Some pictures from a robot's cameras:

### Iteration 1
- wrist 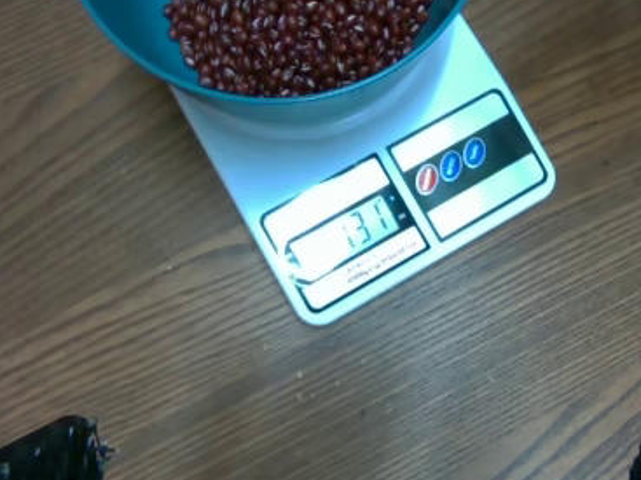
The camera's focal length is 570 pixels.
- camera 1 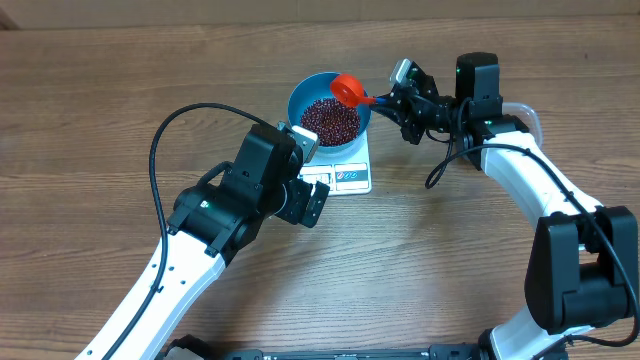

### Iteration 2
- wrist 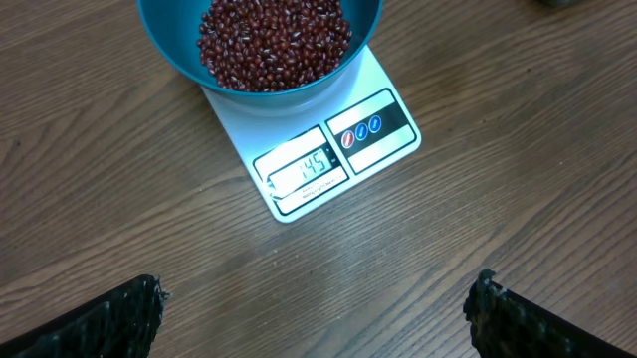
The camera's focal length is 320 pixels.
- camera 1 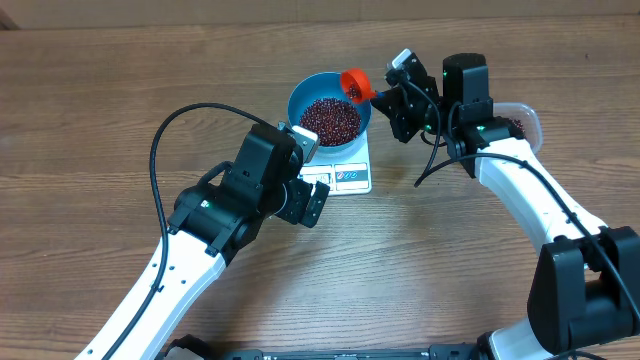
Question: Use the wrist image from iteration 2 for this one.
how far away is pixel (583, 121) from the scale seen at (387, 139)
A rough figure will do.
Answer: ~207 mm.

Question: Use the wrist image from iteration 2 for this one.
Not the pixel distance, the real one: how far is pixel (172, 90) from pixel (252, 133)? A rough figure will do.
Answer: ~99 mm.

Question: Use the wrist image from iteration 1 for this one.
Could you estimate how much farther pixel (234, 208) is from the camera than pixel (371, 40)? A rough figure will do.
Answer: ~42 mm.

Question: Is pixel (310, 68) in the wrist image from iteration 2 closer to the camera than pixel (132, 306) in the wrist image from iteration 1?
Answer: Yes.

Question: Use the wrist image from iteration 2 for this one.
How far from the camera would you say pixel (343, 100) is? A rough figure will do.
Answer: ~292 mm.

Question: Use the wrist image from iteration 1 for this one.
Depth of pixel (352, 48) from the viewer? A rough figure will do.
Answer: ~265 mm.

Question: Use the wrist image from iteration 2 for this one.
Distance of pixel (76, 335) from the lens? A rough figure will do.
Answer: ~65 mm.

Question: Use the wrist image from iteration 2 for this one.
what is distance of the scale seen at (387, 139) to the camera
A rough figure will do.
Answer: ~294 mm.

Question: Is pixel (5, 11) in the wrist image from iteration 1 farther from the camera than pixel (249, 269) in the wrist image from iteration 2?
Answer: Yes.

